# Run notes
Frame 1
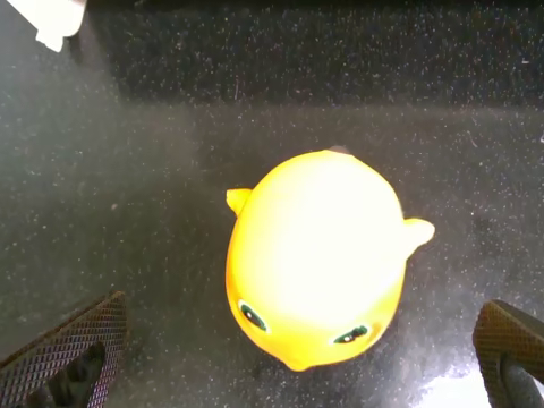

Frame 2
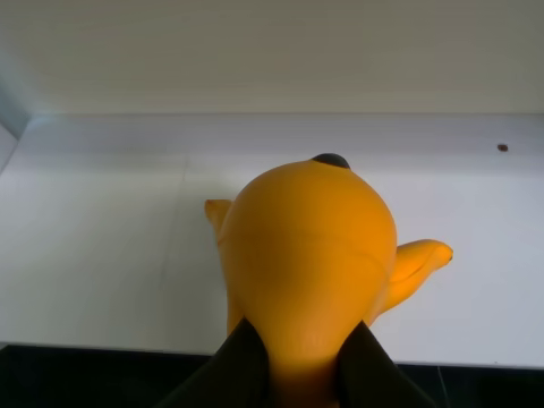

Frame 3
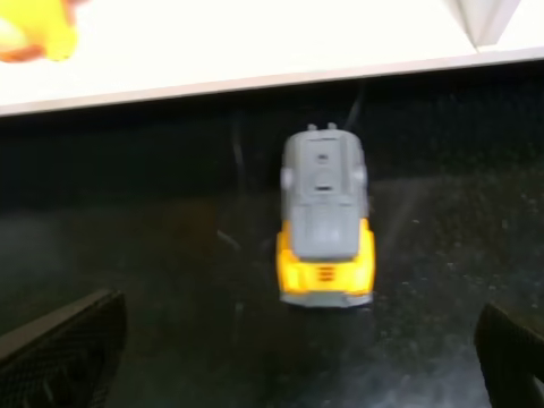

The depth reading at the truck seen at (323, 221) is 201 mm.
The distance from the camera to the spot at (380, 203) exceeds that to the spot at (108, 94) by 41 mm.
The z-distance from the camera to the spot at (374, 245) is 261 mm.
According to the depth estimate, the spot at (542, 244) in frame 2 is 243 mm from the camera.
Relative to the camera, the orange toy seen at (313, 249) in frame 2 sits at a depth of 76 mm.
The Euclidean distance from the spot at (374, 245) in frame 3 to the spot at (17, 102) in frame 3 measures 255 mm.
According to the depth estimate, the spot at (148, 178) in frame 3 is 306 mm from the camera.
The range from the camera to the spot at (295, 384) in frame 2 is 66 mm.
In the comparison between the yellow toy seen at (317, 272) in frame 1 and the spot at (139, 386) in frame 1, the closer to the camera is the yellow toy seen at (317, 272) in frame 1.
